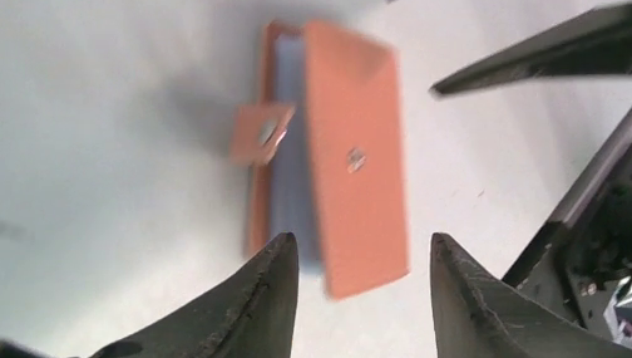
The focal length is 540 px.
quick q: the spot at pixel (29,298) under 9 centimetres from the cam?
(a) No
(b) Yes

a

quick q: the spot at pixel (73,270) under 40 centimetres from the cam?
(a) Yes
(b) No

a

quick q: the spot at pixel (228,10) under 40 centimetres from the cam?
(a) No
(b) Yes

b

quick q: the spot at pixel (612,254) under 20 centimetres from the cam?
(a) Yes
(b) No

b

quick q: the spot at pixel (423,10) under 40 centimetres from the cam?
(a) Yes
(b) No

a

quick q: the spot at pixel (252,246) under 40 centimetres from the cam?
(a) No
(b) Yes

b

